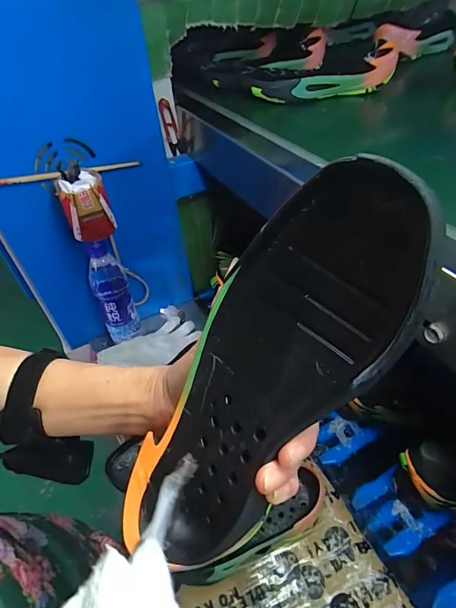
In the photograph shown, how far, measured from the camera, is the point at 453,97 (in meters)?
0.615

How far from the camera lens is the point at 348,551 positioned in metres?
0.471

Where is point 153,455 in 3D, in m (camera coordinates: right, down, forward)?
(-0.049, 0.100, 0.247)

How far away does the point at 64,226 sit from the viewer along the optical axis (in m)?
0.603

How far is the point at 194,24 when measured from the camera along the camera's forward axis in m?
0.560

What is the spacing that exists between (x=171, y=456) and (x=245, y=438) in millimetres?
62

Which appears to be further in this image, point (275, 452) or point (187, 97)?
point (187, 97)

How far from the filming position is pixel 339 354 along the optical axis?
0.628 feet

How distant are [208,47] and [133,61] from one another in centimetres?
25.7

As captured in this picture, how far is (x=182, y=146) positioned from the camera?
25.95 inches

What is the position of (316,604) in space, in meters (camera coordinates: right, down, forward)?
(0.105, 0.354, 0.439)

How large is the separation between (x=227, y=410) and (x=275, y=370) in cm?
4.2

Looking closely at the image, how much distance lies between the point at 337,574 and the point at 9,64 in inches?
35.45

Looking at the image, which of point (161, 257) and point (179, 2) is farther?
point (161, 257)

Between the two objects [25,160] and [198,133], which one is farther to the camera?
[25,160]

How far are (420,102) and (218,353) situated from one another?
651mm

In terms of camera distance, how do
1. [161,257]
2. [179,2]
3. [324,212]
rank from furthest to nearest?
[161,257], [179,2], [324,212]

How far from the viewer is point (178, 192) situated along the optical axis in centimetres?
67.1

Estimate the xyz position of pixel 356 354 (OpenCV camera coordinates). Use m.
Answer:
(0.064, 0.025, 0.185)

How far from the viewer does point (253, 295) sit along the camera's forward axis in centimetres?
22.0

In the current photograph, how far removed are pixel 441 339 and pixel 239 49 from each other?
0.699 metres

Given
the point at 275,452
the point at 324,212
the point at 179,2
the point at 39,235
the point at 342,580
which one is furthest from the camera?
the point at 39,235

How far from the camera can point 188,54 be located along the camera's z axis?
0.771 m
